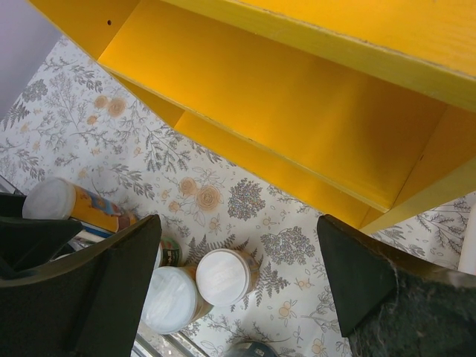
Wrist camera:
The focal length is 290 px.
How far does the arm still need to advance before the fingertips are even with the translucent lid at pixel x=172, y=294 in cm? 3.5
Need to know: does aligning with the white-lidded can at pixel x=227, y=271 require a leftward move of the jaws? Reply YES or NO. YES
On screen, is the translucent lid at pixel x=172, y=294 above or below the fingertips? below
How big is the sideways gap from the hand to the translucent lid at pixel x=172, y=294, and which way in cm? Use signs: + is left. 7.9
